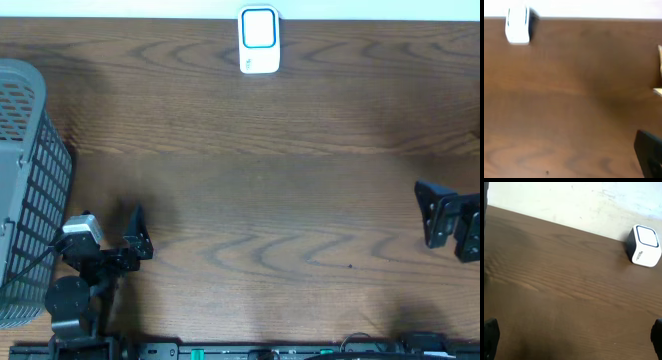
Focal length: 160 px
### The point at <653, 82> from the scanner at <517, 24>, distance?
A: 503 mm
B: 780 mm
A

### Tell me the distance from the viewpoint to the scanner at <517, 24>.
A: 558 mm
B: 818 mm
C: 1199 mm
A

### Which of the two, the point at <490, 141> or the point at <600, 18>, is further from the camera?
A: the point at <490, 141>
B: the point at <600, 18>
B

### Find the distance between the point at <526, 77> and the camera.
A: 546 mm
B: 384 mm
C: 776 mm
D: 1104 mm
A

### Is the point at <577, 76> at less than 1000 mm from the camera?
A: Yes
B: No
A

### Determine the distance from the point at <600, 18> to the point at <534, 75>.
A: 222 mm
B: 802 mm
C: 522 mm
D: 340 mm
D

